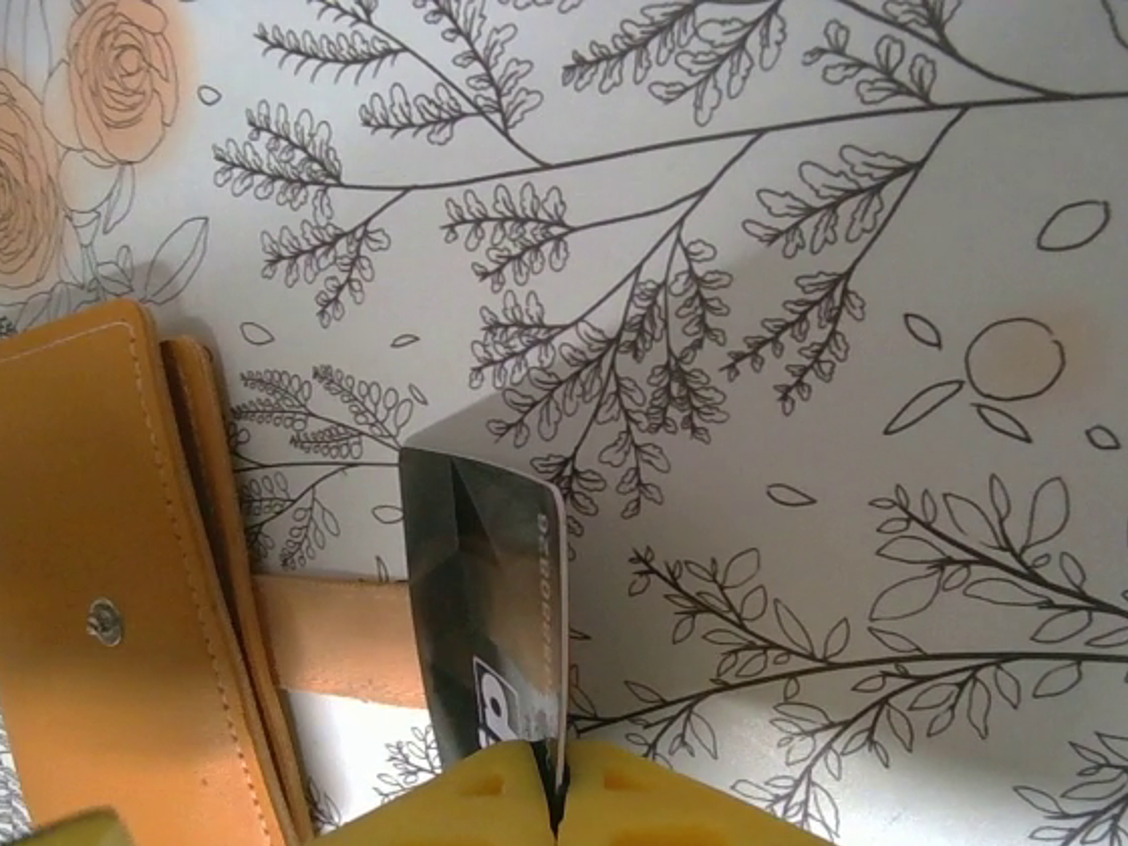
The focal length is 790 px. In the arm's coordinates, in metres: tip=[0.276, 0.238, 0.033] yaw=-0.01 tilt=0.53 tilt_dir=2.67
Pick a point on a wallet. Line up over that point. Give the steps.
Wallet: pixel (75, 434)
Spot straight below the gripper: (624, 700)
Offset right in the image ~ -0.091 m
Offset up in the image ~ 0.036 m
Image right, in the arm's axes = (cos(yaw), sin(yaw)) = (cos(-0.01), sin(-0.01)) = (1.000, -0.010)
Image up, in the arm's axes = (-sin(yaw), cos(yaw)) = (0.010, 1.000)
Move = offset right * image right + offset up * image up = -0.091 * (1.000, -0.010) + 0.036 * (0.010, 1.000) = (-0.091, 0.037) m
Goal = tip + move = (0.276, 0.238) + (-0.091, 0.037) = (0.185, 0.275) m
Length of the move = sqrt((-0.091)**2 + 0.037**2) = 0.098 m
Lined up to begin with (within 0.02 m)? 0.098 >= 0.02, so no
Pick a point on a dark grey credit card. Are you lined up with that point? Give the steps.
Dark grey credit card: pixel (486, 538)
Spot straight below the gripper: (624, 700)
Offset right in the image ~ -0.012 m
Offset up in the image ~ 0.027 m
Image right, in the arm's axes = (cos(yaw), sin(yaw)) = (cos(-0.01), sin(-0.01)) = (1.000, -0.010)
Image up, in the arm's axes = (-sin(yaw), cos(yaw)) = (0.010, 1.000)
Move = offset right * image right + offset up * image up = -0.012 * (1.000, -0.010) + 0.027 * (0.010, 1.000) = (-0.012, 0.027) m
Goal = tip + move = (0.276, 0.238) + (-0.012, 0.027) = (0.264, 0.265) m
Length of the move = sqrt((-0.012)**2 + 0.027**2) = 0.030 m
Lined up (within 0.02 m)? 0.030 >= 0.02, so no
